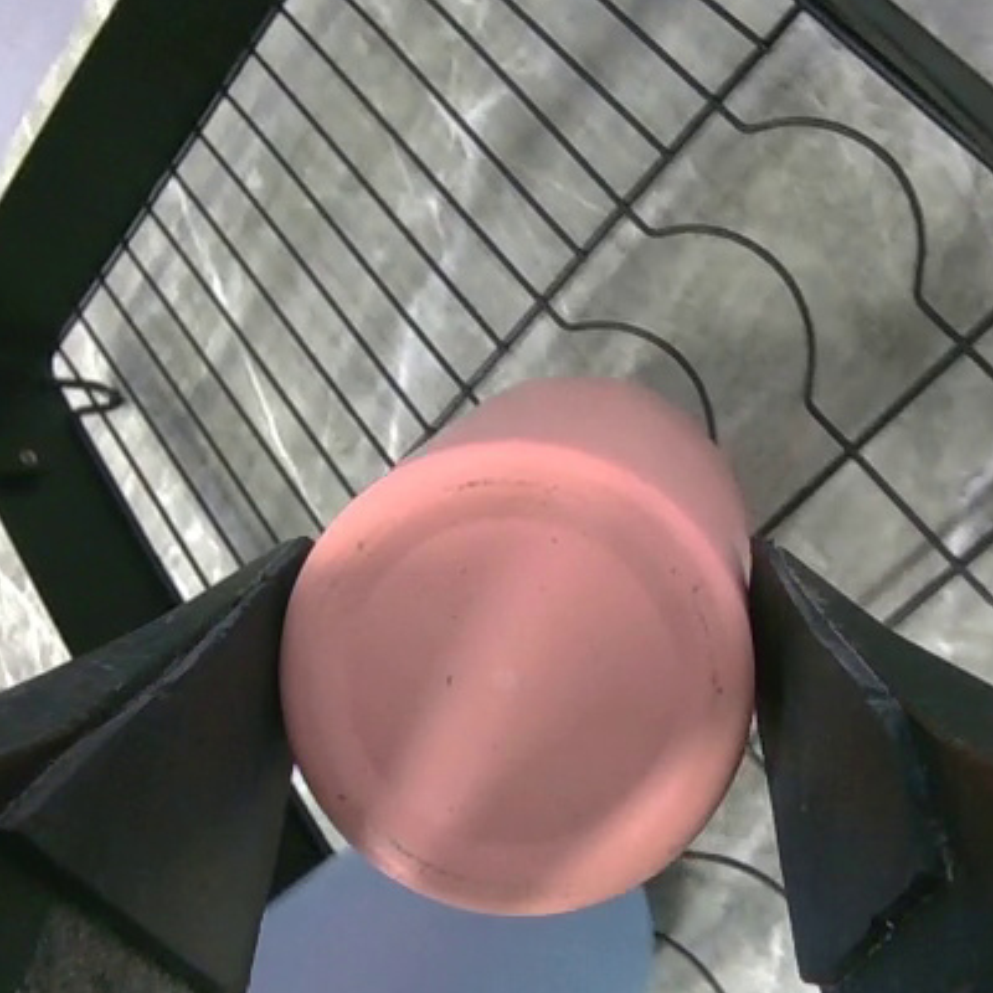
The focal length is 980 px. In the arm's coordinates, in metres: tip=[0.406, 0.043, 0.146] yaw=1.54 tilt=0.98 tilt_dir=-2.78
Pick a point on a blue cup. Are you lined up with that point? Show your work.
Blue cup: at (450, 969)
Spot straight below the gripper: (530, 572)
Offset right in the image: about -0.041 m
Offset up in the image: about -0.088 m
Image right, in the arm's axes = (cos(yaw), sin(yaw)) = (cos(1.54), sin(1.54)) = (0.031, 1.000)
Image up, in the arm's axes = (-sin(yaw), cos(yaw)) = (-1.000, 0.031)
Move = offset right * image right + offset up * image up = -0.041 * (0.031, 1.000) + (-0.088) * (-1.000, 0.031) = (0.087, -0.044) m
New position = tip + move = (0.406, 0.043) + (0.087, -0.044) = (0.493, -0.001) m
Distance to move = sqrt(0.087^2 + (-0.044)^2) = 0.097 m
Lined up (within 0.02 m)? 0.097 >= 0.02, so no
